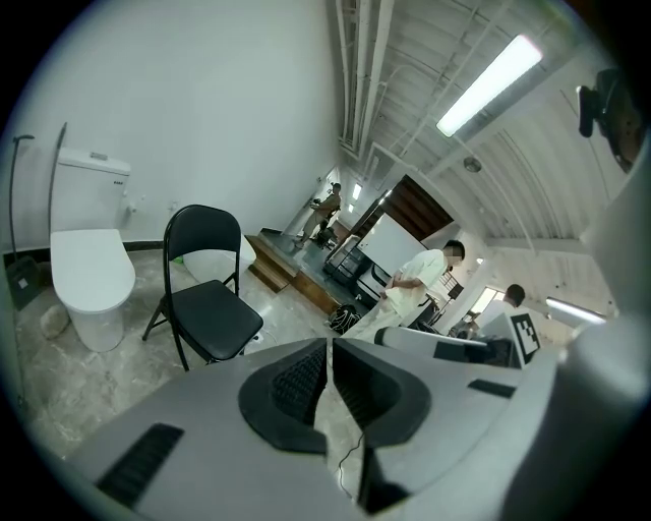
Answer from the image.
What's the depth of the spot at pixel <432, 272> in this frame?
4.2 feet

What's the depth of the spot at pixel <268, 300> in this frame?
5.5 feet

What's the depth of the spot at pixel <202, 325> in this frame?
1.7 feet

